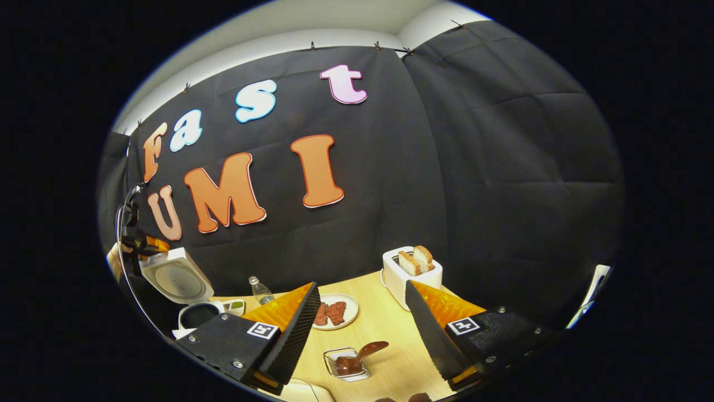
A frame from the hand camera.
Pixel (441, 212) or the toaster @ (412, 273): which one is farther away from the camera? Pixel (441, 212), by depth.
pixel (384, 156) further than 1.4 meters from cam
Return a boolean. False
